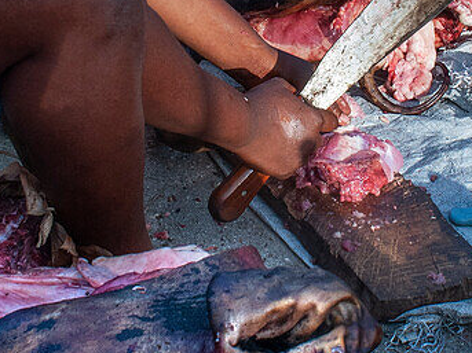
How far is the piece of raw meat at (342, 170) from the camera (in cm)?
279.1
